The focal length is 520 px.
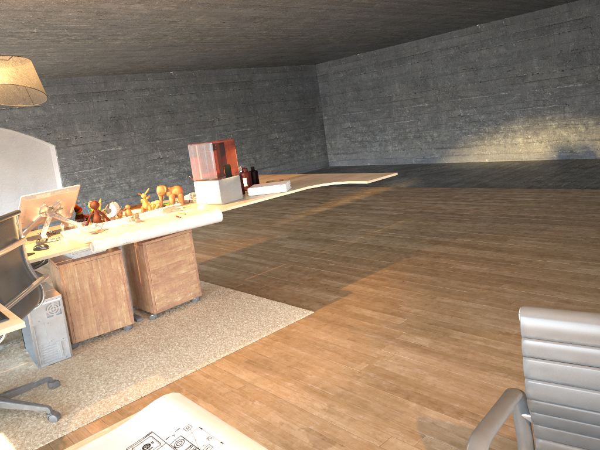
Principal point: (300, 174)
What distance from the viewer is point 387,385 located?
2.40m

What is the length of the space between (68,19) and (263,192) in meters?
2.76

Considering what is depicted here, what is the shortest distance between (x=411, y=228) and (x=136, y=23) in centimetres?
364

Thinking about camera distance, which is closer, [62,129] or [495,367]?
[495,367]

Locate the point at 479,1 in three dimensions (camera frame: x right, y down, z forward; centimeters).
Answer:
(248, -240, 716)

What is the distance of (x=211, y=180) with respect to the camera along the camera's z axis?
3.75 m

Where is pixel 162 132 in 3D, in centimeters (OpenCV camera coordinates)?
(-272, -83, 1019)

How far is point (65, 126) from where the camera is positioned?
8985mm

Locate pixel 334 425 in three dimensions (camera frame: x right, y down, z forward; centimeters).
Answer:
(14, 104, 215)

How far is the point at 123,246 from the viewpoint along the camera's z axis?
3.83 m

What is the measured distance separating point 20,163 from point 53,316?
6596mm

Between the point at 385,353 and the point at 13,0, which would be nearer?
the point at 385,353

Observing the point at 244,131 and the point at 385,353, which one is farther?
the point at 244,131

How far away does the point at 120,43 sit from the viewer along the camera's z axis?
6.59 meters

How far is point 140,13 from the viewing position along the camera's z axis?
16.9 ft

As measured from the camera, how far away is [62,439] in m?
2.33

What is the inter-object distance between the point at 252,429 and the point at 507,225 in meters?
3.49

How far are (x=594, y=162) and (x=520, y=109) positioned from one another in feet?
5.41

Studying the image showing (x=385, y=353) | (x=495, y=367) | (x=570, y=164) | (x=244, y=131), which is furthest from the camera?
(x=244, y=131)

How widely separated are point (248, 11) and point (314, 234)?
258 centimetres

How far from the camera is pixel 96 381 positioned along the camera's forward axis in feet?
9.33

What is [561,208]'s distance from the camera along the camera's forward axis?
17.3ft

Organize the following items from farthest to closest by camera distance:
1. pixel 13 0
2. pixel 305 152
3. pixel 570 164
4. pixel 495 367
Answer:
pixel 305 152
pixel 570 164
pixel 13 0
pixel 495 367
